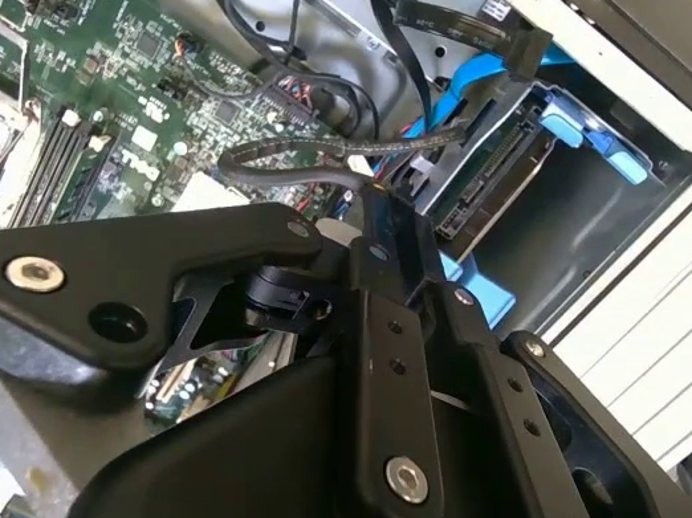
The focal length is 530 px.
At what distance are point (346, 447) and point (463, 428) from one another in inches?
1.11

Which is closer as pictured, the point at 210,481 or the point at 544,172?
the point at 210,481

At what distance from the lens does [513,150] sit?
19.6 centimetres

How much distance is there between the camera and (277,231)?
111 mm

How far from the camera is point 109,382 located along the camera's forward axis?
0.226 feet

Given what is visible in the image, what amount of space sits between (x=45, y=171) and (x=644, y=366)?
1.491 ft

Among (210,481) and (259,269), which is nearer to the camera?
(210,481)

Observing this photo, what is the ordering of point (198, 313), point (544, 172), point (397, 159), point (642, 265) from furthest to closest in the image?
point (642, 265), point (544, 172), point (397, 159), point (198, 313)

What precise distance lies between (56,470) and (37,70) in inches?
13.45

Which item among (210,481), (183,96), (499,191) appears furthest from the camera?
(183,96)

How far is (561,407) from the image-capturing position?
0.356 feet

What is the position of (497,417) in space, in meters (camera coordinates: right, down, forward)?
(0.025, 0.027, 0.087)

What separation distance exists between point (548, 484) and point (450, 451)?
1.6 cm

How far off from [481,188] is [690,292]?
0.874 feet

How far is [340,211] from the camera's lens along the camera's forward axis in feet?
1.091

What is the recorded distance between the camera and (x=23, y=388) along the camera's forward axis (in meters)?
0.069

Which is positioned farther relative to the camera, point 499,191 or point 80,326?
point 499,191

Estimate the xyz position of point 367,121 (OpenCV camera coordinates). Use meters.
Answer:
(0.014, -0.088, 0.335)

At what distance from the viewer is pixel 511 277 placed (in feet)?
0.872

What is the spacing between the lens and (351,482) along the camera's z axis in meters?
0.066

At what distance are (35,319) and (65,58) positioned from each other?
1.054 ft

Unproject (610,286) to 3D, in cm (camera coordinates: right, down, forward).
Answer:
(10.4, 1.1, 20.2)

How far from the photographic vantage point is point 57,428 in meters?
0.067
